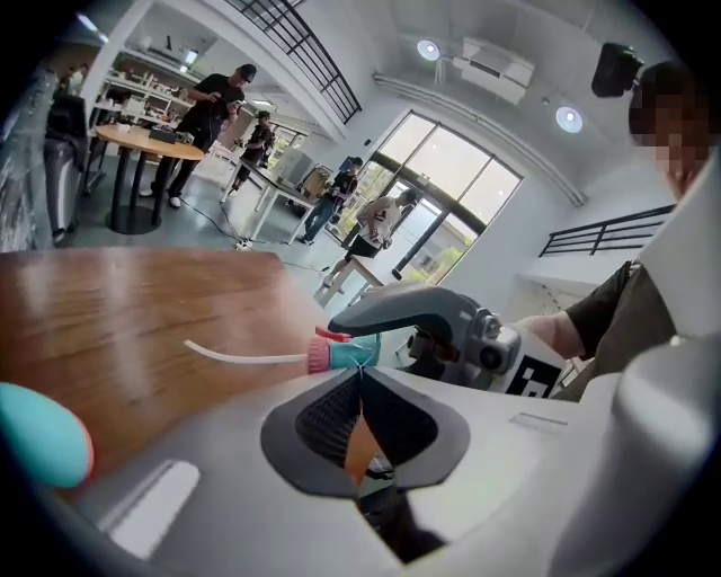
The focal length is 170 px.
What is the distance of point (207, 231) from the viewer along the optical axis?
137.7cm

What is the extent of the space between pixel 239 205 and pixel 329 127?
3052 mm

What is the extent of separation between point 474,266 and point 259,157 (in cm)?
453.9

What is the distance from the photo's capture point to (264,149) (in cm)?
214.2

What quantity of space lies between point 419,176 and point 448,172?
28.43 inches

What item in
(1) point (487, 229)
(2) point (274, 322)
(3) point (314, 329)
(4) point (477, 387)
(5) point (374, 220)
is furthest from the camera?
(1) point (487, 229)

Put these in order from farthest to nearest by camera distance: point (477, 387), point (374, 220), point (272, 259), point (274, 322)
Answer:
1. point (374, 220)
2. point (272, 259)
3. point (274, 322)
4. point (477, 387)

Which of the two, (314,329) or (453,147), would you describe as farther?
(453,147)

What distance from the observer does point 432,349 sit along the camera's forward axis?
149mm

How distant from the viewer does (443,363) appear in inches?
4.95

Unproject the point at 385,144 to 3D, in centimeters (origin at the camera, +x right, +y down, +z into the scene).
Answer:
(68.3, -370.7, 378.3)

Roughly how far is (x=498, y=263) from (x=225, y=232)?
466.5 centimetres

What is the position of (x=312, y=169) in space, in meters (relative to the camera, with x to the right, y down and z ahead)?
(-1.287, -3.079, 4.014)

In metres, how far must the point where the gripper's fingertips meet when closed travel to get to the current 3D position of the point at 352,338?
0.021

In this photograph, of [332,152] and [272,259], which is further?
[332,152]

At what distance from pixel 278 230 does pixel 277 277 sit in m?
2.638

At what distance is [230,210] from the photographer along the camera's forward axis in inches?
80.00

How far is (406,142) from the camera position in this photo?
141.95 inches

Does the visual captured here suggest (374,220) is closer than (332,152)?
Yes

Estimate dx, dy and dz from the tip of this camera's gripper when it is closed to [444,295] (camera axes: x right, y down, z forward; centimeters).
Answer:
(6.0, -4.3, 1.8)

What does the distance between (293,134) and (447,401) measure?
22.372 ft

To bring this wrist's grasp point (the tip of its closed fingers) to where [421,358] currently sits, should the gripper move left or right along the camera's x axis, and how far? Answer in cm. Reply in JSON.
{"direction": "right", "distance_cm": 5.3}

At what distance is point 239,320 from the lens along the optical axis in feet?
0.953

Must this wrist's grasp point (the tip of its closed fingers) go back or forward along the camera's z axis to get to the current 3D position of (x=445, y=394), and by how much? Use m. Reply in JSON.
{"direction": "back", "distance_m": 0.047}

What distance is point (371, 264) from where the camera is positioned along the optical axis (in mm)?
1438

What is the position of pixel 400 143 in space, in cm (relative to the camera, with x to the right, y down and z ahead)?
(105.3, -366.3, 365.7)

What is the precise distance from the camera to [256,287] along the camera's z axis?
0.391m
